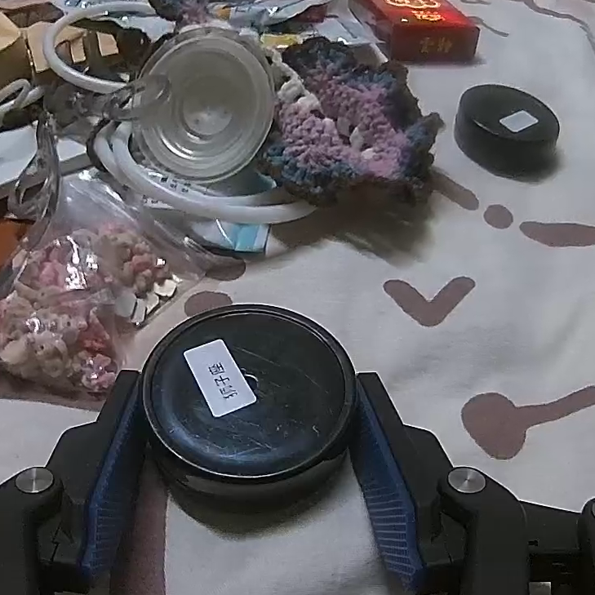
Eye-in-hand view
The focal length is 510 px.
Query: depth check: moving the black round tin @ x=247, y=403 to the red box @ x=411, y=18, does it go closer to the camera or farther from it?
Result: farther
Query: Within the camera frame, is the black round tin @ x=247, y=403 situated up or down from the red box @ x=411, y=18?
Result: down
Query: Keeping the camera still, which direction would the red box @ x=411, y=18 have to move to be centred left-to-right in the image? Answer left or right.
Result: left
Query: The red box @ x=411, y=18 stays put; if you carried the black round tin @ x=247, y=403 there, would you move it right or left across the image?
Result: right
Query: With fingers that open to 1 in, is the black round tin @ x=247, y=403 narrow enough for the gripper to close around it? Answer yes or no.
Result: no
